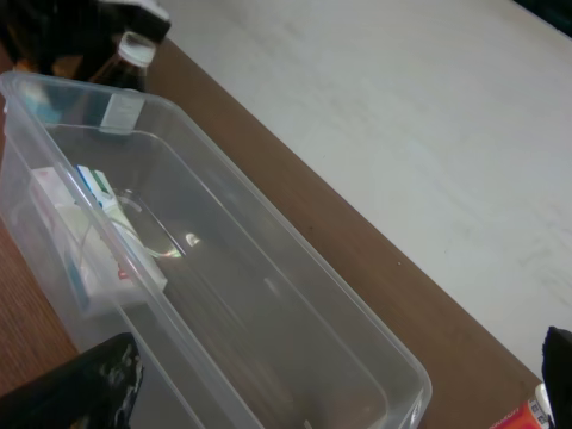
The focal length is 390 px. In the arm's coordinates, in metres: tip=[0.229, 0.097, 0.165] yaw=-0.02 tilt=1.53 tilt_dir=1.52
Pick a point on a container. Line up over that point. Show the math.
Container: at (272, 353)
Where the gripper would land: below the picture
Gap right in the picture ≈ 0.056 m
Gap up in the picture ≈ 0.158 m
Picture right, in the arm's axes = (cos(yaw), sin(yaw)) = (cos(-0.02), sin(-0.02)) = (1.000, -0.020)
Picture up, in the arm's axes = (-sin(yaw), cos(yaw)) = (0.020, 1.000)
Move = gap right × picture right + gap up × picture up = 0.056 × (1.000, -0.020) + 0.158 × (0.020, 1.000) = (0.059, 0.157) m
Target = tip + move = (0.229, 0.097) + (0.059, 0.157) = (0.288, 0.254) m
Distance to move = √(0.059² + 0.157²) = 0.168 m
Already lined up (within 0.02 m)? 0.168 ≥ 0.02, so no
